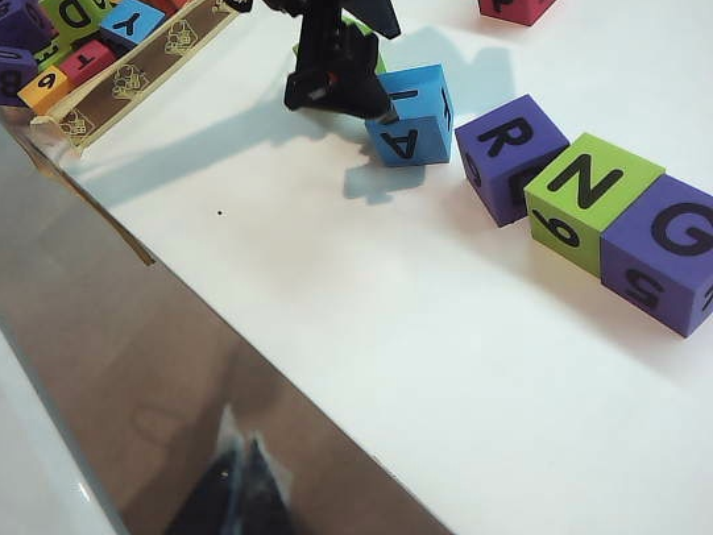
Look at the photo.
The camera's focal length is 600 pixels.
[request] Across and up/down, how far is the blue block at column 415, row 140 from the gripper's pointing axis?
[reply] Right by 8.4 cm and down by 9.2 cm
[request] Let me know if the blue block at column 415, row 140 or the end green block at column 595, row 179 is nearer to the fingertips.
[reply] The end green block
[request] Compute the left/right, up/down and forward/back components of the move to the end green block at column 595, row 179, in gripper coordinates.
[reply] Right by 16.3 cm, down by 7.1 cm and forward by 22.8 cm
